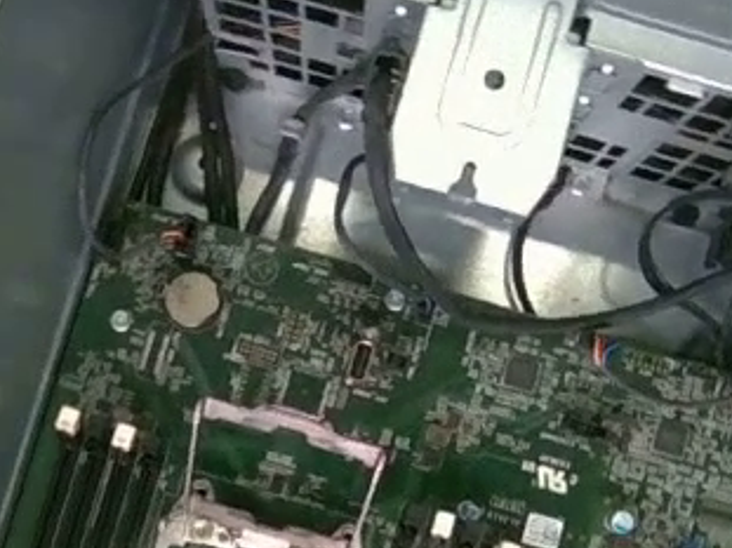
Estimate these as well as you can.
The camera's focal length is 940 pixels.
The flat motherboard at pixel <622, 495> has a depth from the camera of 33.5 centimetres.
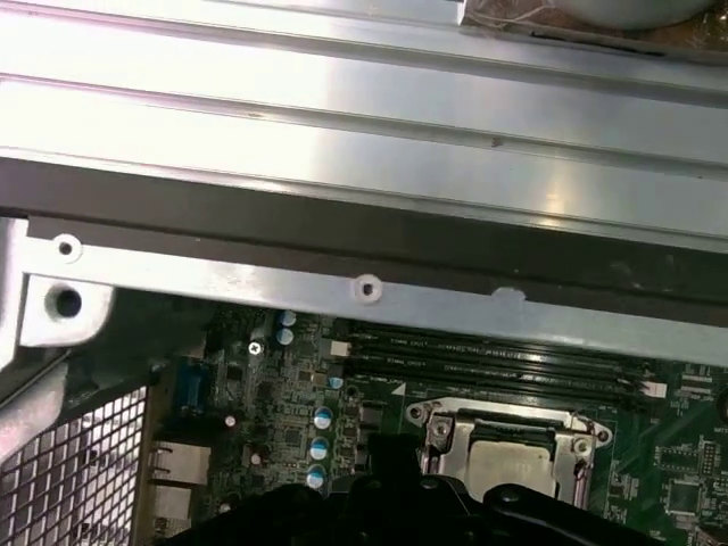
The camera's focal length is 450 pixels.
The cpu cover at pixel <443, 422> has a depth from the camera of 21.6 centimetres.
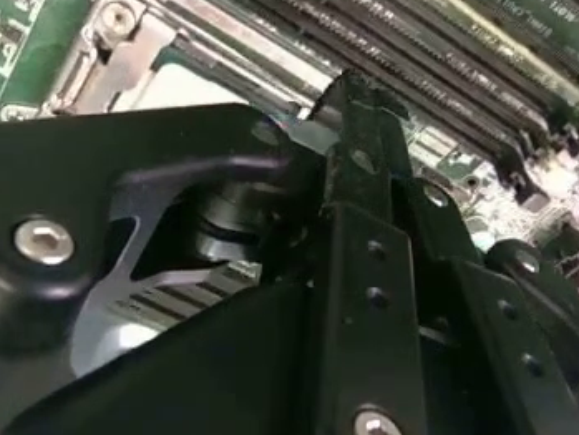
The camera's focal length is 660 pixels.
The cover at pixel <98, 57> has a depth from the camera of 17.7 centimetres.
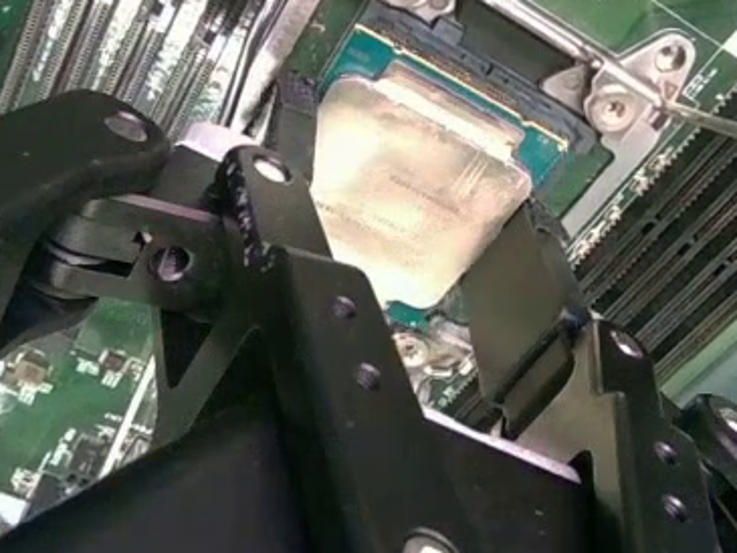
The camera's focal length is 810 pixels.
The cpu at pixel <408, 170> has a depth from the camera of 14.4 centimetres.
